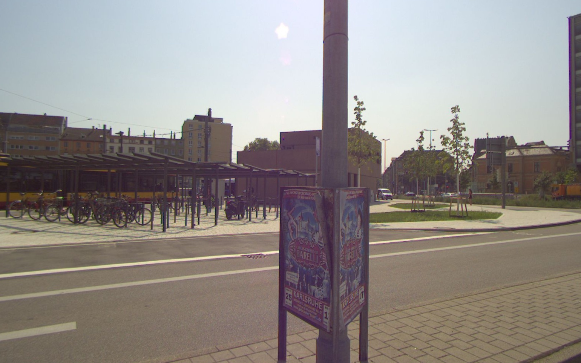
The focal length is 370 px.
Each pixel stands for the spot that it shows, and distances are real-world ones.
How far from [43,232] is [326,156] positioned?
39.6ft

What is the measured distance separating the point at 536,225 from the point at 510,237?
4274 mm

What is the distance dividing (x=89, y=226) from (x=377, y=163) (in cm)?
4089

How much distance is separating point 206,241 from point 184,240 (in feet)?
2.25

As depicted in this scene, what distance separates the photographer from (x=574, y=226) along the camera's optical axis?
14.3 meters

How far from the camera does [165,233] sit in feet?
37.8

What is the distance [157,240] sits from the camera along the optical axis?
9.95 meters

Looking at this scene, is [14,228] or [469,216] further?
[469,216]

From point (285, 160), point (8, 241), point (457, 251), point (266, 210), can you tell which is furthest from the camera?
point (285, 160)

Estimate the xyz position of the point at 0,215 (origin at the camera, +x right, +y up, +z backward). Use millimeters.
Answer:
(-12567, -1428, -15744)

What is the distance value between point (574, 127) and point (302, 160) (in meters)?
77.7

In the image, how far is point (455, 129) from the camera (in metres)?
20.8

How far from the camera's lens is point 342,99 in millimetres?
2643

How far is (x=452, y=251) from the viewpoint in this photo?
860 cm

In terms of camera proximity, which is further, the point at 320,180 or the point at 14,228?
the point at 14,228

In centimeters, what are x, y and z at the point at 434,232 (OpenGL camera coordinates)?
(459, -157, -1201)

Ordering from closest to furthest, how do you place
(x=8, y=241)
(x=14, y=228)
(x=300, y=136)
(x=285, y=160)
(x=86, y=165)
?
(x=8, y=241) → (x=14, y=228) → (x=86, y=165) → (x=285, y=160) → (x=300, y=136)

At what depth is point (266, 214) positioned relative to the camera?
19.9m

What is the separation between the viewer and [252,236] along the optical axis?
10.9 metres

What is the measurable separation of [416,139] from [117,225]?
21.0 meters

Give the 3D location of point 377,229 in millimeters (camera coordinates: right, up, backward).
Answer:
(2903, -1546, -12493)

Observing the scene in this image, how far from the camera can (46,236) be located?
10250 mm

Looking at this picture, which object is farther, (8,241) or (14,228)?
(14,228)
